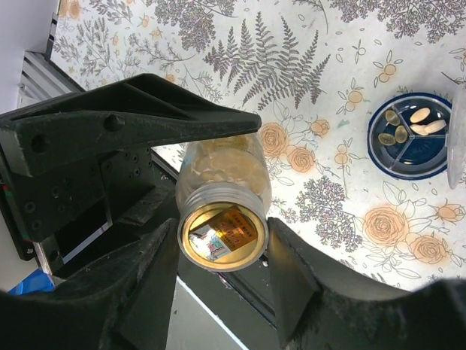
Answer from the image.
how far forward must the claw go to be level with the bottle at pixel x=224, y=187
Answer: 0.3 in
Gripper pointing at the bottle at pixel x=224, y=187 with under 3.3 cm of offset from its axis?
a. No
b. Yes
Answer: b.
